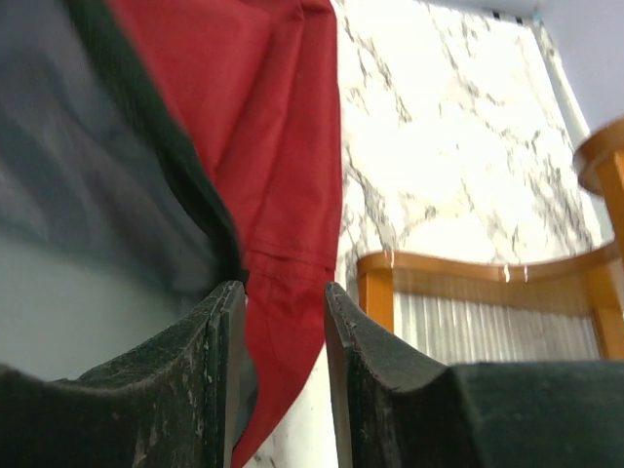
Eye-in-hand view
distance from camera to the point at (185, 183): 22.5 centimeters
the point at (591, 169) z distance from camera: 15.4 centimeters
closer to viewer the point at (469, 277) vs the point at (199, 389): the point at (199, 389)
